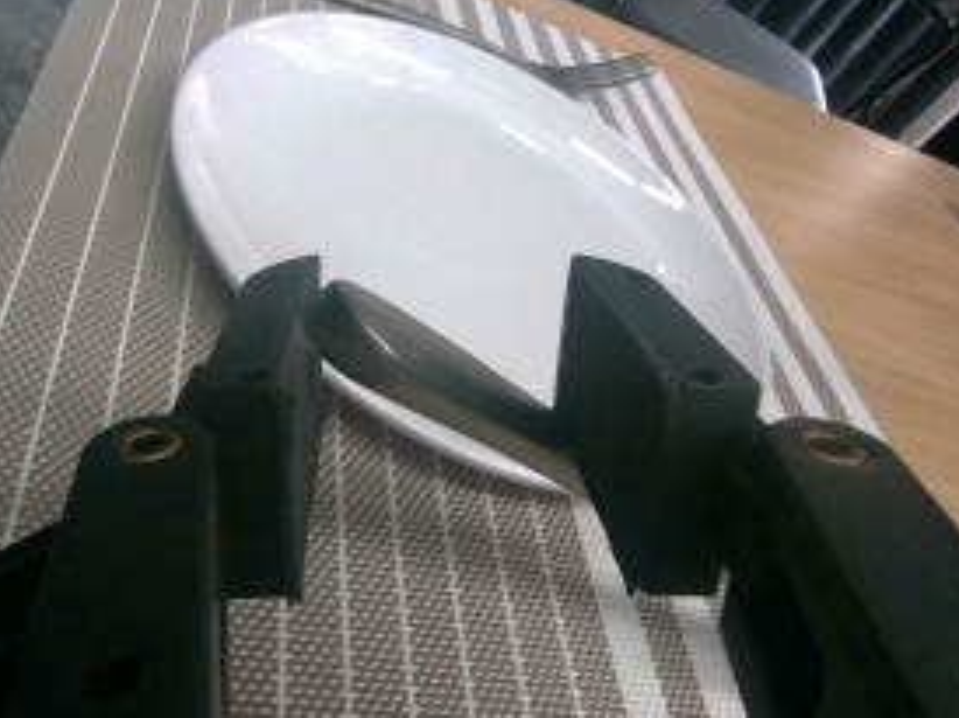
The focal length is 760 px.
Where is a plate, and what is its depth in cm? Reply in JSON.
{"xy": [421, 162], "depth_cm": 26.7}
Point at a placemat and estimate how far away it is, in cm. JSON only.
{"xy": [68, 337], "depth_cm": 16.8}
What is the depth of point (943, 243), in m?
0.446
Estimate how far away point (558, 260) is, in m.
0.261
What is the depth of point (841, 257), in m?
0.373
